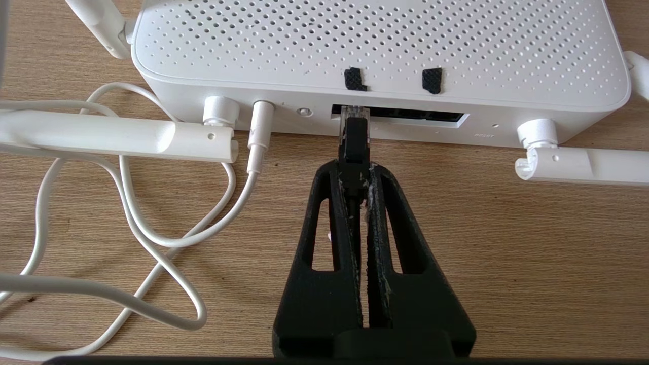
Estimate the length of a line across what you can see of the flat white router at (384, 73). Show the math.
Actual size ≈ 19.1 cm
Edges: (141, 73), (629, 73)
Apparent size = 629 − 141 = 488 px
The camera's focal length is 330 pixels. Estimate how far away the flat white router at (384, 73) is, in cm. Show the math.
Distance = focal length × actual size / apparent size = 330 × 19.1 / 488 = 12.9 cm
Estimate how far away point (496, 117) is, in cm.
13.4
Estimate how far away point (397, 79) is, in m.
0.13
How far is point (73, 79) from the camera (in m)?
0.16
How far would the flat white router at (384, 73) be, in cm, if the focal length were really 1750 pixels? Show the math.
Distance = focal length × actual size / apparent size = 1750 × 19.1 / 488 = 68.5 cm
